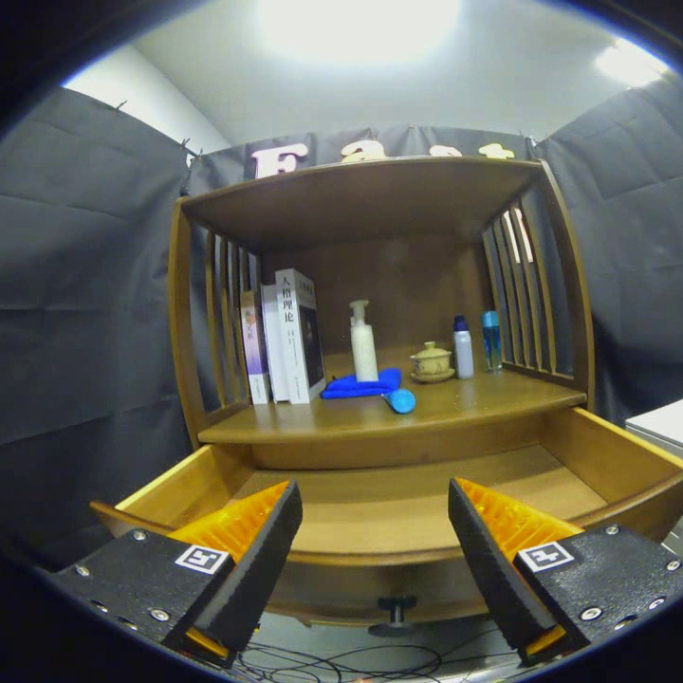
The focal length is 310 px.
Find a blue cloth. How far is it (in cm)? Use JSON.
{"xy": [344, 387], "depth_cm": 56.0}
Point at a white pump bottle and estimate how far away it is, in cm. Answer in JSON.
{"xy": [360, 330], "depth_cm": 59.2}
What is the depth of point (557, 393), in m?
0.376
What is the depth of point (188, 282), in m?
0.369
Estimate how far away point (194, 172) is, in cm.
106.4
